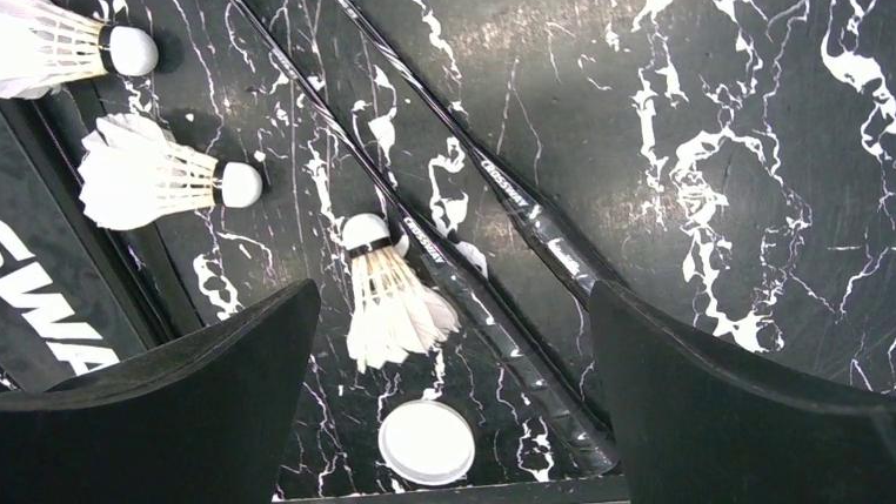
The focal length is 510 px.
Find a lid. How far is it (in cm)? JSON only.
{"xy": [426, 442], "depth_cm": 35.0}
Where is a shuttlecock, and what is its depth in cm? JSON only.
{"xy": [388, 298], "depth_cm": 27.7}
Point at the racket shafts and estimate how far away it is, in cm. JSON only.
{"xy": [500, 181], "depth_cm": 26.7}
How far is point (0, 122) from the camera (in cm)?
31.3
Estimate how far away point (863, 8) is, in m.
0.24
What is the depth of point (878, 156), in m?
0.26
